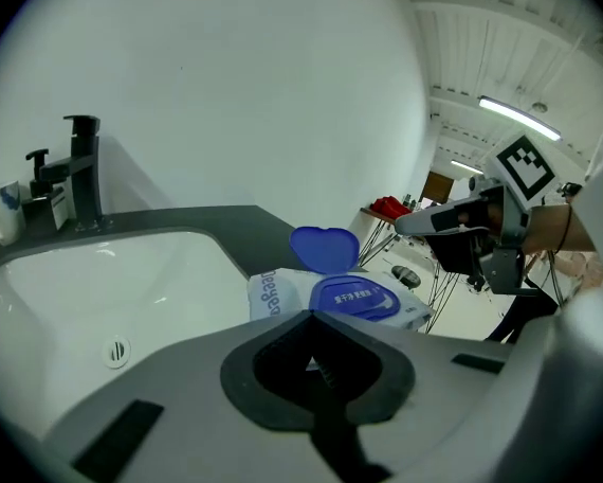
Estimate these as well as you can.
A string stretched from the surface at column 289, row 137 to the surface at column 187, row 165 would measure 0.31 m.
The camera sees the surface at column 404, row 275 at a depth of 1.58 m.
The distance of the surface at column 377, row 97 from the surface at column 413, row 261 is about 2.94 m.
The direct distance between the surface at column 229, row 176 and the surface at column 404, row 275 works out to 1.89 m.
